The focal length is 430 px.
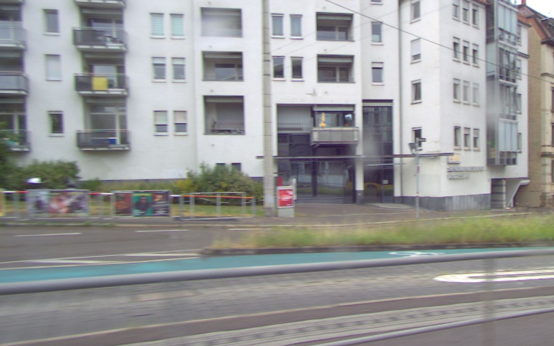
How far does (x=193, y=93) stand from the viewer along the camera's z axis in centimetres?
3011

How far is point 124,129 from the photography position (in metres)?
37.0

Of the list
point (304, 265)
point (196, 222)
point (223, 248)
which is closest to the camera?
point (304, 265)

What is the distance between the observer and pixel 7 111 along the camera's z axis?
31.2m

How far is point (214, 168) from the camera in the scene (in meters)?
27.8

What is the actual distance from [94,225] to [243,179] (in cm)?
1296

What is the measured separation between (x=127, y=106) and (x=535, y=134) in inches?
1370

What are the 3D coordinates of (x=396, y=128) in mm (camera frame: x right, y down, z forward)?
(8704, -3120, 30799)

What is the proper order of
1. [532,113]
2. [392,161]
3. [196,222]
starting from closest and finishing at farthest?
[196,222], [392,161], [532,113]

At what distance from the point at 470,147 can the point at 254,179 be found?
15816 millimetres

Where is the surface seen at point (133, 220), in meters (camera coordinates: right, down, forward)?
(-4.90, 1.60, 15.79)

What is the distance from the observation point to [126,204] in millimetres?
15626

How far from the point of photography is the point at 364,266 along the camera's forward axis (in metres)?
7.85

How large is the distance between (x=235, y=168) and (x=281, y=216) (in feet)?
29.5

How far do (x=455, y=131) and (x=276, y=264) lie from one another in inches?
1012

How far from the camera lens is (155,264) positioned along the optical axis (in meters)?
8.33

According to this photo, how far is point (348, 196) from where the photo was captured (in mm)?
37485

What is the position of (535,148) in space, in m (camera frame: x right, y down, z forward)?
(24.29, -2.27, 38.04)

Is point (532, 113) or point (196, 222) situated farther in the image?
point (532, 113)

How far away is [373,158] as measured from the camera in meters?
30.9

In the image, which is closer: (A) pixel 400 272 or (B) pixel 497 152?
(A) pixel 400 272

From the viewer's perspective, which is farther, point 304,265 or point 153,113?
point 153,113

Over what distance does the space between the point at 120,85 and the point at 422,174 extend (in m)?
20.8
